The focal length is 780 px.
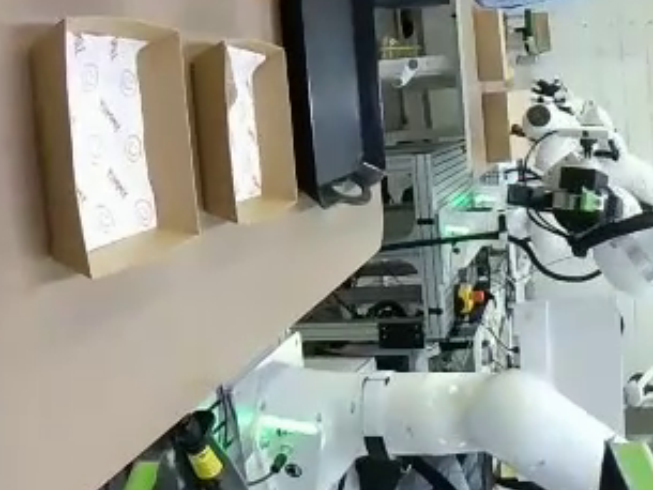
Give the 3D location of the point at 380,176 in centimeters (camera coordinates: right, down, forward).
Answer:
(6.9, -9.0, 101.2)

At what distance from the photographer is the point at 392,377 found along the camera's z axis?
3.350 ft

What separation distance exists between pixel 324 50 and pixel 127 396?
0.52m

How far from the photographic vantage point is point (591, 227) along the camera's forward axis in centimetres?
97.1

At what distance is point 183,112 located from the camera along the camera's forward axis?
51.9cm

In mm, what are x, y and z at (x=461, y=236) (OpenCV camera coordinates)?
(440, -27, 2514)

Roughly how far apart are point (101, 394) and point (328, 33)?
569 mm

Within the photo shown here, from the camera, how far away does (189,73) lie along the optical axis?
58.7cm

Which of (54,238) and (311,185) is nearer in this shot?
(54,238)

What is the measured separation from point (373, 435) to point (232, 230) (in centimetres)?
45.0

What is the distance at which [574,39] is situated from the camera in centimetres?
458.0

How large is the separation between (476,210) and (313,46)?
1.97 meters

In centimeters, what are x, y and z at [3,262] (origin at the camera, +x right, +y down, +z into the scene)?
(-17.1, 1.0, 38.6)

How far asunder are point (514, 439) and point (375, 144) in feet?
1.39

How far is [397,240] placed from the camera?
2509mm

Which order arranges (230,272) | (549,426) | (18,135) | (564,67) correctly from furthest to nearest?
(564,67), (549,426), (230,272), (18,135)

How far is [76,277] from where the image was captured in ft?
1.47

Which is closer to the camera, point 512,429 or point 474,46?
point 512,429

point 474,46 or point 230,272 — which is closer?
point 230,272

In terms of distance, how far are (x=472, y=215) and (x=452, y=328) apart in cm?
41.5

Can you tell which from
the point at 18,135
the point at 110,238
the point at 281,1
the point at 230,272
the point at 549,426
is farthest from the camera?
the point at 549,426

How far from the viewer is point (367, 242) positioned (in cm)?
103.1

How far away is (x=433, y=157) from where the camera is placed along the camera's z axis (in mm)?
2645
